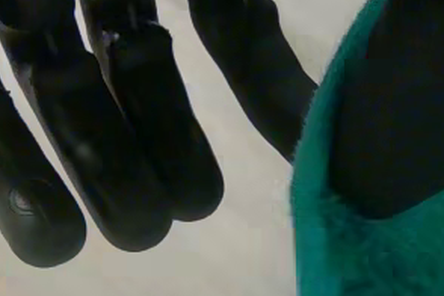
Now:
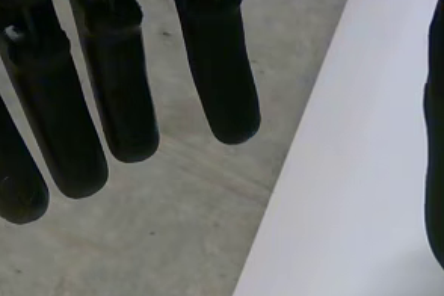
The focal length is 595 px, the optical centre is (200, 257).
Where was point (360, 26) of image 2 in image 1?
out of view
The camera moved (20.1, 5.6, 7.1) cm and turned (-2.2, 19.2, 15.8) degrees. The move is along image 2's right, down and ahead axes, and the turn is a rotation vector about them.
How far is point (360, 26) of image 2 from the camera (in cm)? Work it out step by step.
Same point in image 1: out of view, so can't triangulate
Estimated depth ≈ 51.6 cm
